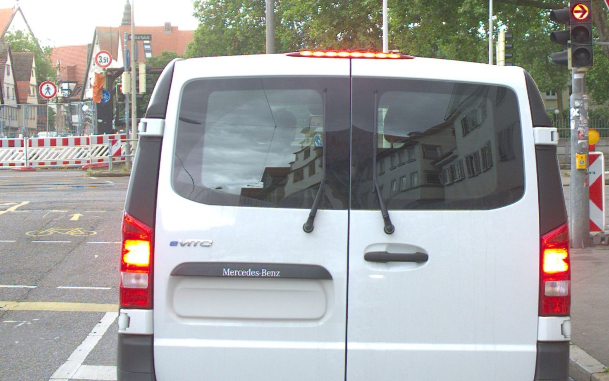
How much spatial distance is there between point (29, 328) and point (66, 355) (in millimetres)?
1242

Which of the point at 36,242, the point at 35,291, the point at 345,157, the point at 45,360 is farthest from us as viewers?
the point at 36,242

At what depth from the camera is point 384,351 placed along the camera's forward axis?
5.49 meters

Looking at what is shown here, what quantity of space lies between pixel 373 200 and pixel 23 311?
6.95 meters

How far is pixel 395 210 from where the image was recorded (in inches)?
214

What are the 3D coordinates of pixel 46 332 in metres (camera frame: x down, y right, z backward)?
(1.07, -1.97, -10.84)

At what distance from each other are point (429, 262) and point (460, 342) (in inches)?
12.9

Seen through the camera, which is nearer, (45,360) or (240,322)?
(240,322)

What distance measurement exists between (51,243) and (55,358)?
8.53 m

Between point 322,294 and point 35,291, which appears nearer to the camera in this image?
point 322,294

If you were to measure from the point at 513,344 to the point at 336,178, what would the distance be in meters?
0.93

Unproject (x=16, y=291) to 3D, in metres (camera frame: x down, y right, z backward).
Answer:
(0.93, -2.69, -13.28)

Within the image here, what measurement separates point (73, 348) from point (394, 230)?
5.29 meters

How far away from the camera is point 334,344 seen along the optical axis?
5.46 m

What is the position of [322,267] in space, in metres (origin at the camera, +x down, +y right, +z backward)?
(0.30, 0.07, -5.46)

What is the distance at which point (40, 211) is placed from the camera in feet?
77.8

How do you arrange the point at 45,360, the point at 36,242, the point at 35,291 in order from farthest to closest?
the point at 36,242, the point at 35,291, the point at 45,360

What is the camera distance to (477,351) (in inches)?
216

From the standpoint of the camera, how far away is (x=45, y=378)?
8.82m

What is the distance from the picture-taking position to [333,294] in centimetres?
548

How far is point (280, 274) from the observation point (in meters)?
5.46

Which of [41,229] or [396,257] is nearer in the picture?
[396,257]

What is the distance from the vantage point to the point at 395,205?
17.8 feet
